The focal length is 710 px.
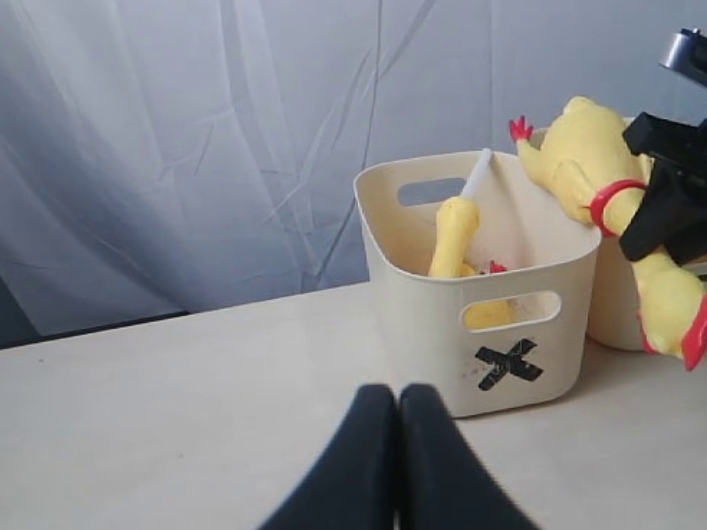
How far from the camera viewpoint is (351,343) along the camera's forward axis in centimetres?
69.5

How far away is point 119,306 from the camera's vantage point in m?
1.056

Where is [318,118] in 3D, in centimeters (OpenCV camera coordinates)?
(-4.2, -17.4, 83.7)

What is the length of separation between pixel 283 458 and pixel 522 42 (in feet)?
1.822

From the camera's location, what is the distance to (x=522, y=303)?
0.568m

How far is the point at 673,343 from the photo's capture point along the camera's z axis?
399 millimetres

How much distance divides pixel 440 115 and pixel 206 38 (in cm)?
28.6

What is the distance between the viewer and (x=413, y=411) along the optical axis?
10.4cm

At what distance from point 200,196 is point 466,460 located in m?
0.825

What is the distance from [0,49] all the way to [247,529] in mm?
577

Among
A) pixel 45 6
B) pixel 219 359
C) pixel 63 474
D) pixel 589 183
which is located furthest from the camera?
pixel 45 6

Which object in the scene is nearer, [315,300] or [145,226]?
[315,300]

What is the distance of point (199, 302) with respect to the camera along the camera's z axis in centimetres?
100.6

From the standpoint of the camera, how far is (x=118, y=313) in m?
1.061

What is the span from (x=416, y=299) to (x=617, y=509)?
0.204 m

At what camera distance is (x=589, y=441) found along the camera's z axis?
0.556 m

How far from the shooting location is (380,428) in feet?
0.324

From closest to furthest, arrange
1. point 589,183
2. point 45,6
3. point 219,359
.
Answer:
point 589,183
point 219,359
point 45,6

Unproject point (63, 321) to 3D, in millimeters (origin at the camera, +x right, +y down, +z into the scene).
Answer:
(-418, 80, 1060)

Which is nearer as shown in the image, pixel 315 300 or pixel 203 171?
pixel 315 300

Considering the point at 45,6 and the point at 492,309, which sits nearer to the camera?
the point at 492,309

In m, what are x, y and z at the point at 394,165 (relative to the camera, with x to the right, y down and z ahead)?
(0.041, -0.100, 0.709)

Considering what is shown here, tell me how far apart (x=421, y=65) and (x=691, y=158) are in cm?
47.7
